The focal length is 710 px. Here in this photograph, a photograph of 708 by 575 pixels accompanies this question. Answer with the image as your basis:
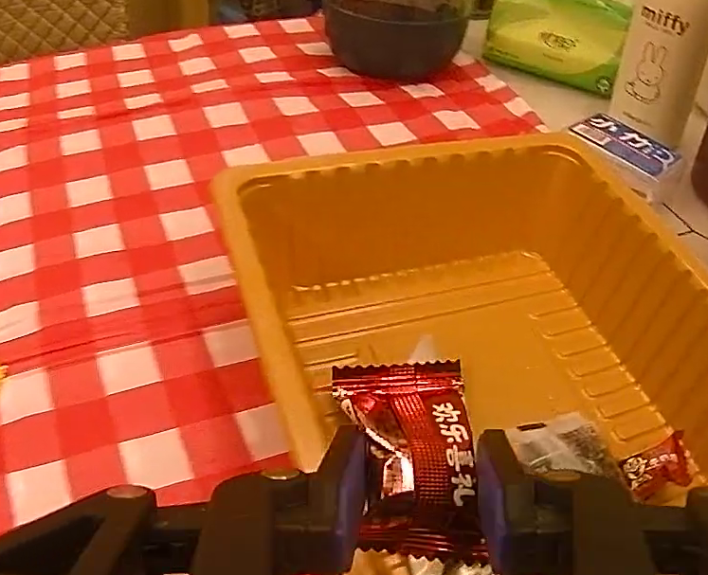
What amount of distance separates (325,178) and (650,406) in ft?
0.66

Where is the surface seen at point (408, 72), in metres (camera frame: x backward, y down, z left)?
(-0.564, -0.177, -0.043)

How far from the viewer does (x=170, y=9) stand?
126.5 centimetres

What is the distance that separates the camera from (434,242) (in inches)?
15.34

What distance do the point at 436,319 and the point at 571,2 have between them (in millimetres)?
373

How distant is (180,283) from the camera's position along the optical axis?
0.38 metres

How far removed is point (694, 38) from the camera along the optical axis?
1.515ft

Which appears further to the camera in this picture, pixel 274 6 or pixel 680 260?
pixel 274 6

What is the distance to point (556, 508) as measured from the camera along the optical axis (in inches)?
3.89

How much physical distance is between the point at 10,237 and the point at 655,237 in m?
0.37

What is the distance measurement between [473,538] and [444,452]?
0.02m

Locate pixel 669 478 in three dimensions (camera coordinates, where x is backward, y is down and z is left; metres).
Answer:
(-0.281, 0.085, -0.137)

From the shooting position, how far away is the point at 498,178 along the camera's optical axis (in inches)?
15.16

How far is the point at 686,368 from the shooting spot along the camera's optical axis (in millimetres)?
310

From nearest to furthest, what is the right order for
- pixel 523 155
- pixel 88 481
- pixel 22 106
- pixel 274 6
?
pixel 88 481, pixel 523 155, pixel 22 106, pixel 274 6

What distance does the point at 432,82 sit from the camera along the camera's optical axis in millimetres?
577

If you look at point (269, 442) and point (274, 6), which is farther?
point (274, 6)

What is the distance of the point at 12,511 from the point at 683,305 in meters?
0.32

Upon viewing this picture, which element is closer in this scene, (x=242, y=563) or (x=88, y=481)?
(x=242, y=563)

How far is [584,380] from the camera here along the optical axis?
0.34m

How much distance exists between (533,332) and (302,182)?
0.470ft

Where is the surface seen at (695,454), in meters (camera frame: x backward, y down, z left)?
(-0.302, 0.081, -0.161)

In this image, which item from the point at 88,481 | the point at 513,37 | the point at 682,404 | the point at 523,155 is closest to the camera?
the point at 88,481
